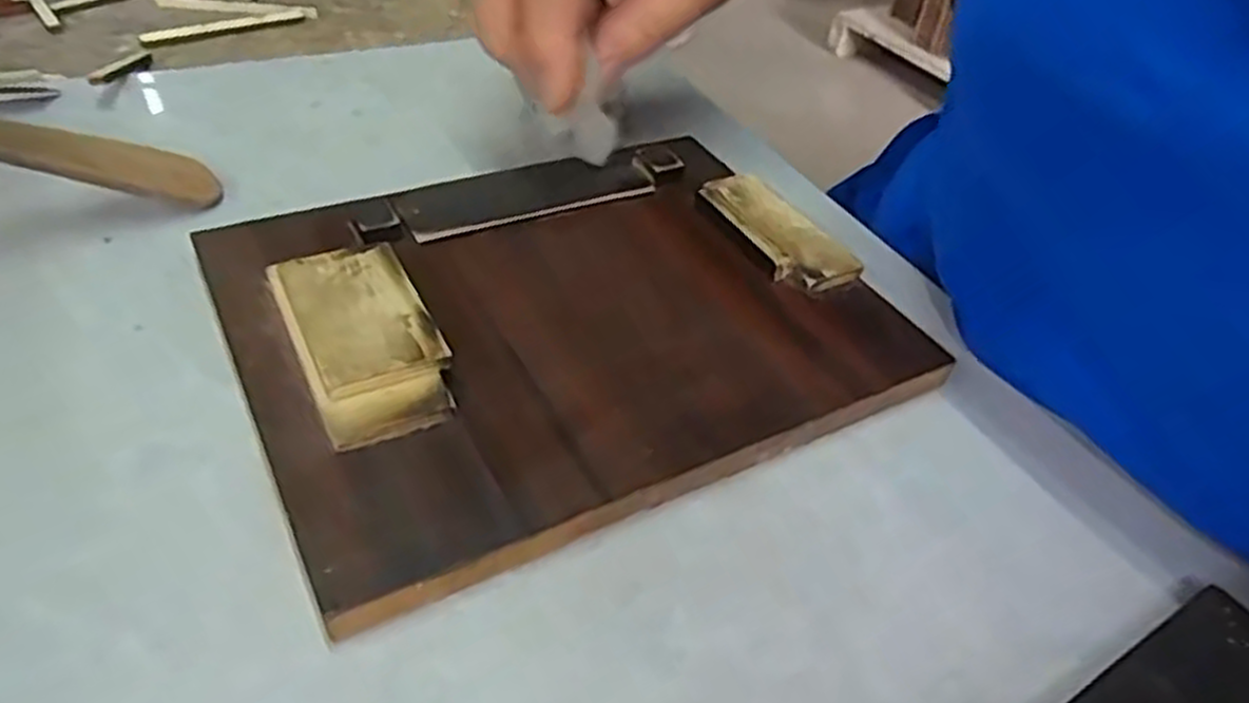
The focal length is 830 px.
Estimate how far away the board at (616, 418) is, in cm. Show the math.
Opposite edges: (316, 606), (950, 355)
Actual span ≈ 20.6 cm
Apparent span = √((950 − 316)² + (606 − 355)²) = 682 px
Distance = focal length × actual span / apparent span = 830 × 20.6 / 682 = 25.1 cm
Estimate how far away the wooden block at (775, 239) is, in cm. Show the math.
Opposite edges: (707, 182), (839, 286)
Actual span ≈ 5.8 cm
Apparent span = √((839 − 707)² + (286 − 182)²) = 168 px
Distance = focal length × actual span / apparent span = 830 × 5.8 / 168 = 28.7 cm
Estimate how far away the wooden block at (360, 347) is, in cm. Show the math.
Opposite edges: (332, 250), (403, 435)
Actual span ≈ 5.4 cm
Apparent span = √((403 − 332)² + (435 − 250)²) = 198 px
Distance = focal length × actual span / apparent span = 830 × 5.4 / 198 = 22.6 cm
